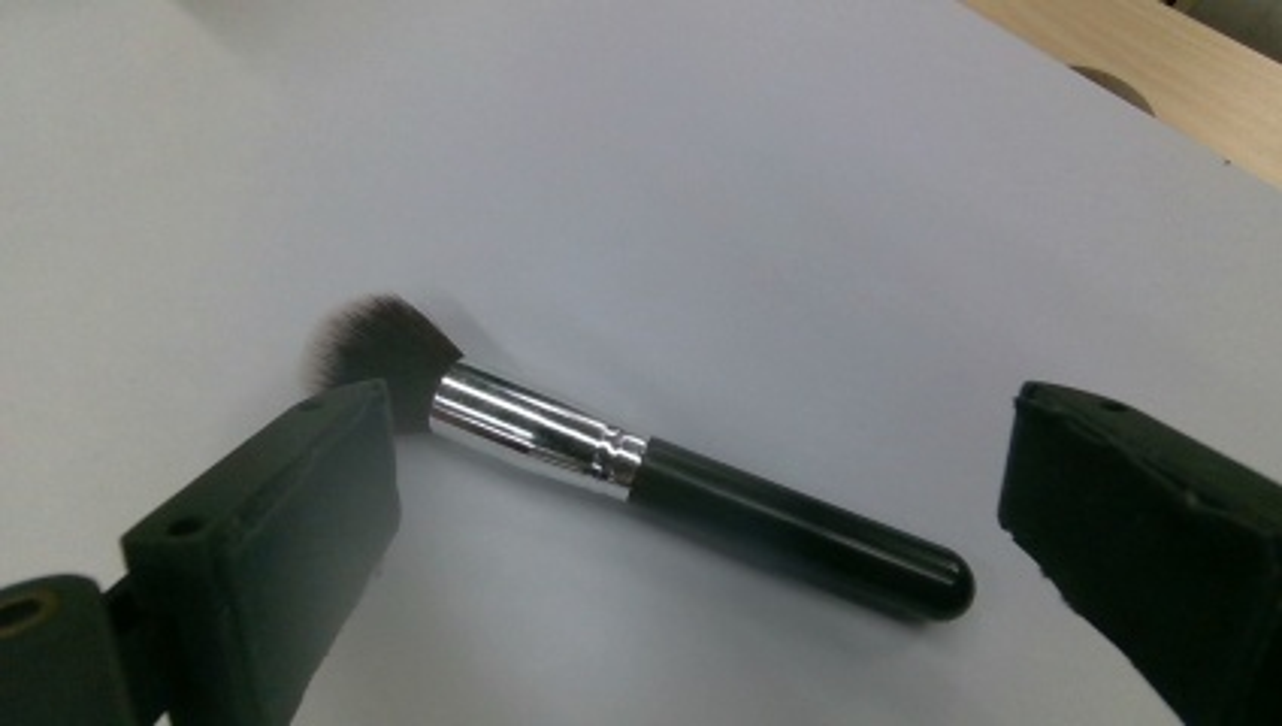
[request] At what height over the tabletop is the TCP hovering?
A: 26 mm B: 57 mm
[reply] B
